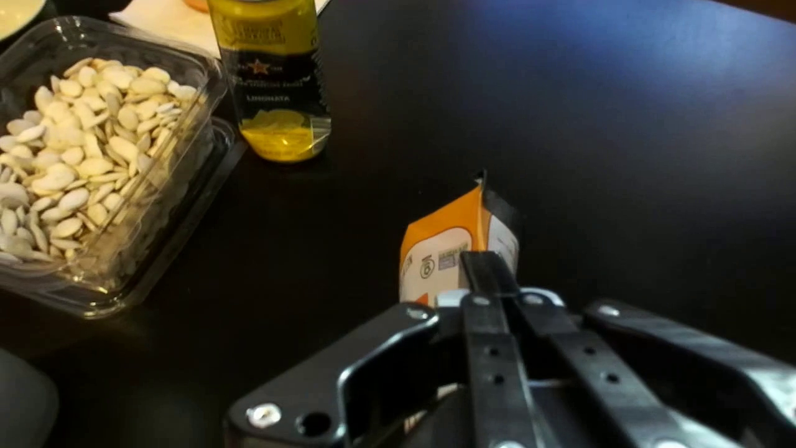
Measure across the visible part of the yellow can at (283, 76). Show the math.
Real span ≈ 5.9 cm
Edges: (229, 84), (321, 71)
Span in pixels = sqrt((321 - 229)^2 + (84 - 71)^2) = 93 px
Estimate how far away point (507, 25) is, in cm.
46.8
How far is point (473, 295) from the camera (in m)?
0.131
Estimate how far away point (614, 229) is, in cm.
34.4
